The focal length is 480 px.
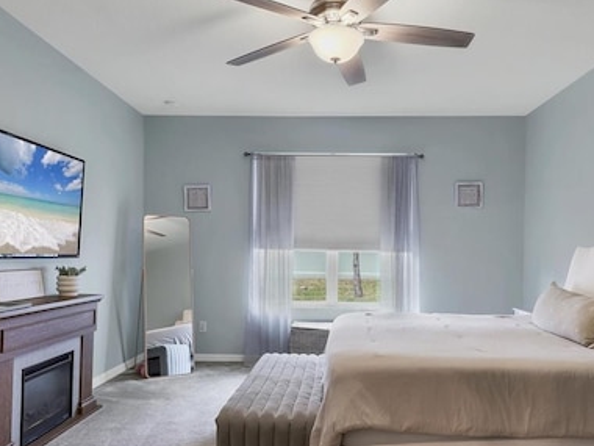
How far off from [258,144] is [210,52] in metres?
1.72

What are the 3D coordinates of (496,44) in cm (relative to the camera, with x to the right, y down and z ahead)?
(139, -123, 326)

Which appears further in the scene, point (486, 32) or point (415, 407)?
point (486, 32)

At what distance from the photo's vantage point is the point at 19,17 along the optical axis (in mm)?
3301

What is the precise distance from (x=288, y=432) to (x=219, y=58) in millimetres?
2732

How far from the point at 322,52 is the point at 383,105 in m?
2.28

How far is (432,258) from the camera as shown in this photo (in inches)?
198

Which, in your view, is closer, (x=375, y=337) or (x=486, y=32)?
(x=375, y=337)

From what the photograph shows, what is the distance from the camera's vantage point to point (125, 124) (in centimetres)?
500

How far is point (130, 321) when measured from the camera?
197 inches

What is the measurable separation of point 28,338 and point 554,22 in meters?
3.69

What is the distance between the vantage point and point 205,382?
14.5ft

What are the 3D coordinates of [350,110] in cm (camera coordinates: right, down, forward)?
(57, -115, 498)

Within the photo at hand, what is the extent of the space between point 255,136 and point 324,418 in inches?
149

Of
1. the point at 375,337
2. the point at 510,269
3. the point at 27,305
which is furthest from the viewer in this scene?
the point at 510,269

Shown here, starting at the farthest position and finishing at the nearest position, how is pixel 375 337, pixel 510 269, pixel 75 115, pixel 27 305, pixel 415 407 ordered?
pixel 510 269 > pixel 75 115 > pixel 27 305 > pixel 375 337 > pixel 415 407

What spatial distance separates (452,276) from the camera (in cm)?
499

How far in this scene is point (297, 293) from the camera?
5261 mm

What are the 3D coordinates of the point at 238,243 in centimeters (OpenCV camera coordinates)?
(-60, 23, 526)

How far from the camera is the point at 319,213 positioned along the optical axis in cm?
515

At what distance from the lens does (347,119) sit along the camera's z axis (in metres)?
5.17

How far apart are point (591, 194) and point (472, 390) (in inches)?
100
